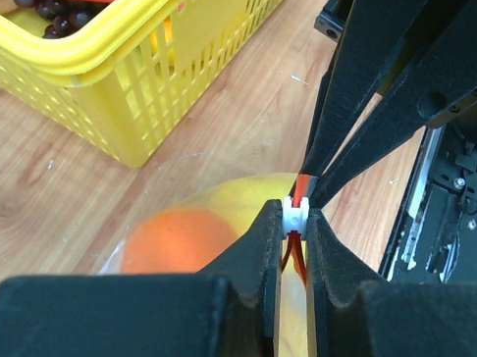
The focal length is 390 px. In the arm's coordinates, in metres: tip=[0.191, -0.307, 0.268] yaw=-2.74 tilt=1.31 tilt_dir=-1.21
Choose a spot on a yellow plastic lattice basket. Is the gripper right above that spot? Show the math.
Yellow plastic lattice basket: pixel (121, 80)
Where the gripper would land: (251, 289)
Gap right in the picture ≈ -0.101 m
Gap up in the picture ≈ 0.097 m
Picture right, in the arm's axes = (cos(yaw), sin(yaw)) = (cos(-2.74), sin(-2.74)) = (-0.920, -0.391)
Picture up, in the arm's axes = (-sin(yaw), cos(yaw)) = (0.391, -0.920)
Move = gap right · picture right + gap up · picture up = -0.101 · (-0.920, -0.391) + 0.097 · (0.391, -0.920) = (0.131, -0.050) m
Target = tip + move = (0.191, -0.307) + (0.131, -0.050) = (0.322, -0.357) m
Distance to move = √(0.131² + (-0.050)²) = 0.140 m
Lined up (within 0.02 m)? 0.140 ≥ 0.02, so no
